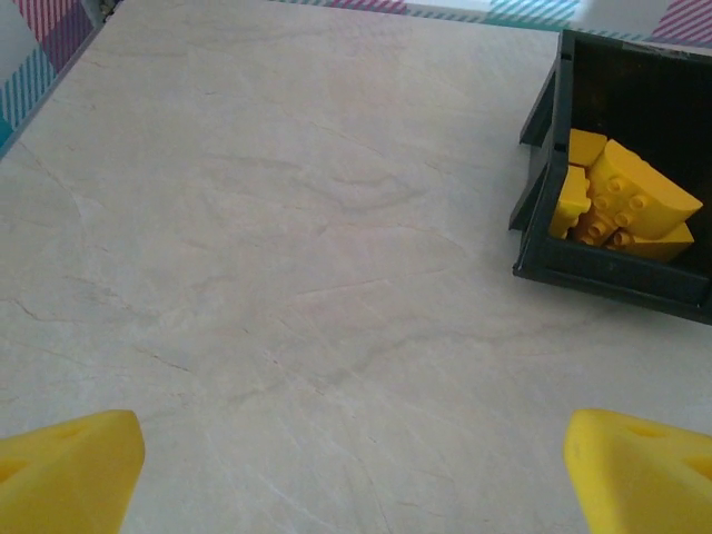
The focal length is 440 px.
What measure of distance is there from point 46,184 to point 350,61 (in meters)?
0.277

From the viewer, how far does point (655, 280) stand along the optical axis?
9.85 inches

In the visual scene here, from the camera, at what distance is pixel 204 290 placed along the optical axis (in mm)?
282

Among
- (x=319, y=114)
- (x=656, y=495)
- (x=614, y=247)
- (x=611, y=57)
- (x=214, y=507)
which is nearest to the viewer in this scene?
(x=656, y=495)

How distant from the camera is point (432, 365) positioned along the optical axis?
260 millimetres

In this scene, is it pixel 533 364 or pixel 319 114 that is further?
pixel 319 114

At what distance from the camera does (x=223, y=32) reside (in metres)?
0.427

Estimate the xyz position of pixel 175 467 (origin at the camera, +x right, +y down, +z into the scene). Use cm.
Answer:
(-9.2, 10.5, 22.8)

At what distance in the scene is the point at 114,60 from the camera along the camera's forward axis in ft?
1.313

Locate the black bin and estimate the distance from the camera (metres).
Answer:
(607, 279), 0.255 metres

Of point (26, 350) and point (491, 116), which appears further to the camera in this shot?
point (491, 116)

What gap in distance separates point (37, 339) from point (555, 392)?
12.25 inches

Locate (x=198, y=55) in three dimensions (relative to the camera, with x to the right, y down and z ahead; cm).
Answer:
(-14.2, -20.1, 40.8)

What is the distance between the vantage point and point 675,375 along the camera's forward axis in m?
0.261

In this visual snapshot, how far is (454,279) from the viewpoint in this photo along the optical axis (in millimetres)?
291

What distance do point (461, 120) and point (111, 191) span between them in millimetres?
285

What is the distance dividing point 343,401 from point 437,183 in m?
0.180

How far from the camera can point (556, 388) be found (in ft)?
0.838
